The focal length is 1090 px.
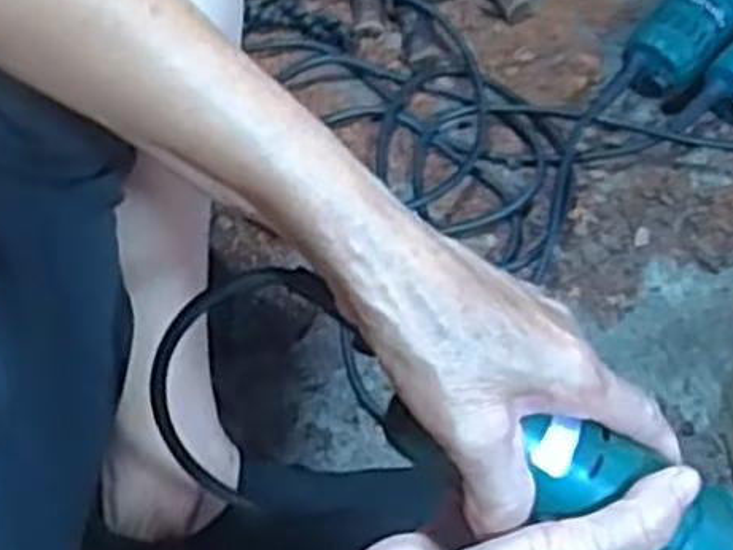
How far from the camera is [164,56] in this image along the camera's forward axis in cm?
33.3

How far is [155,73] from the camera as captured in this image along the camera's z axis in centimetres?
33.1

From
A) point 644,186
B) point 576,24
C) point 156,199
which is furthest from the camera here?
point 576,24

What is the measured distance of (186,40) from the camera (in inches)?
13.30

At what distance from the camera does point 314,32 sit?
30.86 inches

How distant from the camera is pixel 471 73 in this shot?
2.551ft

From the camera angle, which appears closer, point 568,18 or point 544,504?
point 544,504

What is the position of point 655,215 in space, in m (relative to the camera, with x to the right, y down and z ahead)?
(0.192, -0.040, 0.718)

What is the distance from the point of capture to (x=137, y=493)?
0.544 m

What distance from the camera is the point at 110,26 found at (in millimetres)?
325

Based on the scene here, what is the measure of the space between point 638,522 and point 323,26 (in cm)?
50.3

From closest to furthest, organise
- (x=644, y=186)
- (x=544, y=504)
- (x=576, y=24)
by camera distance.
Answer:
(x=544, y=504)
(x=644, y=186)
(x=576, y=24)

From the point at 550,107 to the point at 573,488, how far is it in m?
0.412

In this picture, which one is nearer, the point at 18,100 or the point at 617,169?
the point at 18,100

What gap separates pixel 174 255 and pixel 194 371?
79 mm

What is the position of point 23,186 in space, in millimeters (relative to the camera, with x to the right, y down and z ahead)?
(-120, -31, 393)

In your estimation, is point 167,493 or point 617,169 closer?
point 167,493

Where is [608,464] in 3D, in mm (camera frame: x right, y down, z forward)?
(88, 69, 392)

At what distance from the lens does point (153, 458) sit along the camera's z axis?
537 millimetres

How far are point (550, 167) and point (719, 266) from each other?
12.8 centimetres

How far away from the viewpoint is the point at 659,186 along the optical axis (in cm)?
72.8

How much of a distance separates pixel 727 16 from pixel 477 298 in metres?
0.476

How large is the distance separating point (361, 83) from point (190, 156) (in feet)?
1.440
